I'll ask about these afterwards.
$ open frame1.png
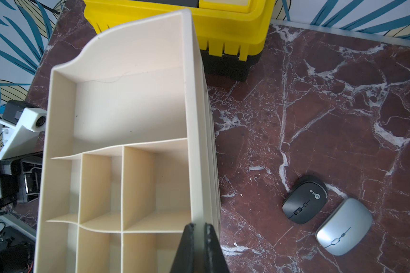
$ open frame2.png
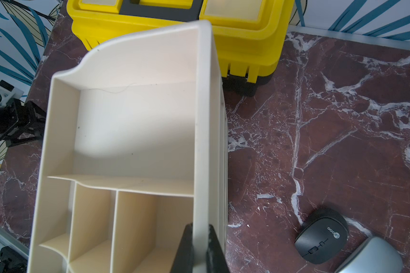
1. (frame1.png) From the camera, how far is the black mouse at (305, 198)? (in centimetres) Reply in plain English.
Maybe 32.4 cm.
